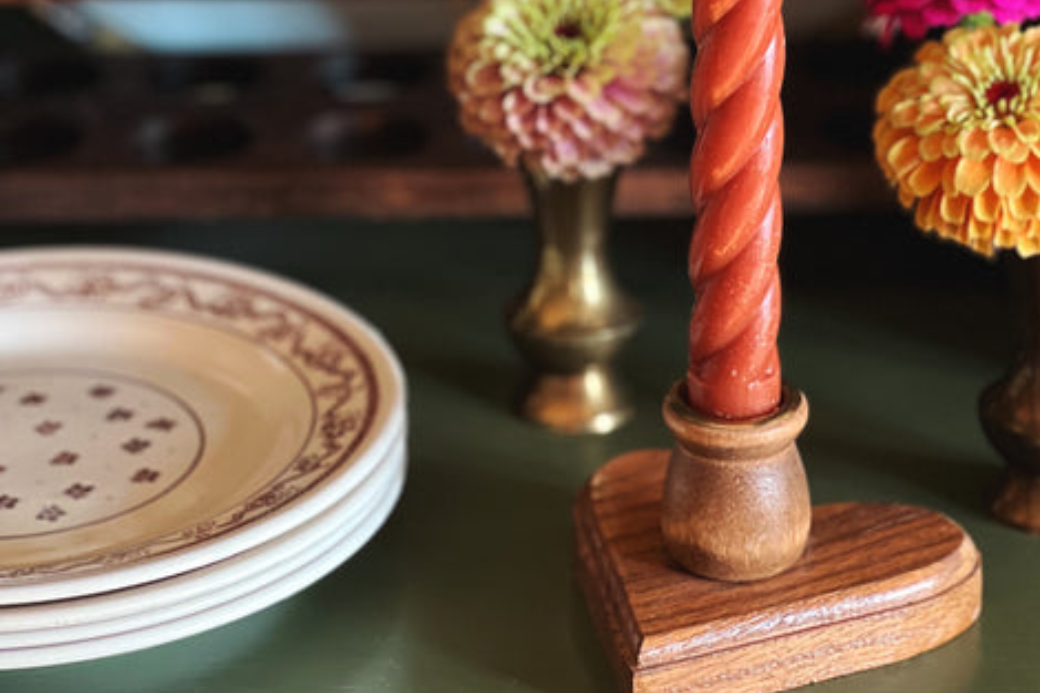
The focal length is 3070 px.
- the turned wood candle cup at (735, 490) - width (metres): 0.033
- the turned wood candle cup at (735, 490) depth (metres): 0.700
